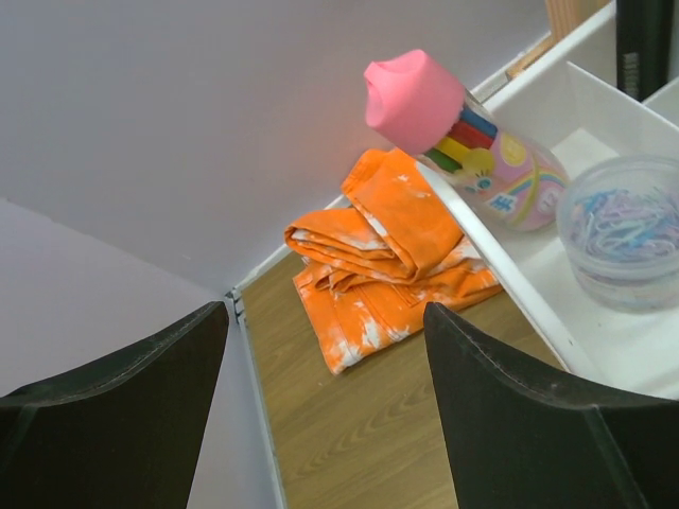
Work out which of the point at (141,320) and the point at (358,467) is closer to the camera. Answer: point at (358,467)
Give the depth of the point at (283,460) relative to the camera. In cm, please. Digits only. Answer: 53.1
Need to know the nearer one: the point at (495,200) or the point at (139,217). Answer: point at (495,200)
